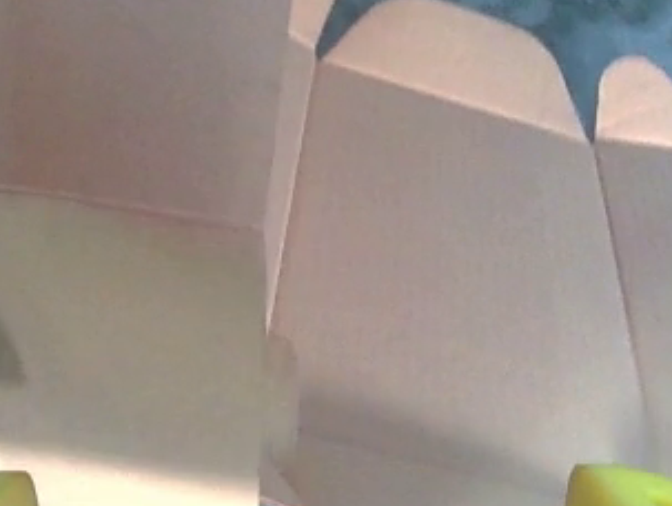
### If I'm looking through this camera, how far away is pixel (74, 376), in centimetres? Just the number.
10.4

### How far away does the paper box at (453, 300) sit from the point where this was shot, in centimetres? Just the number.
23.8

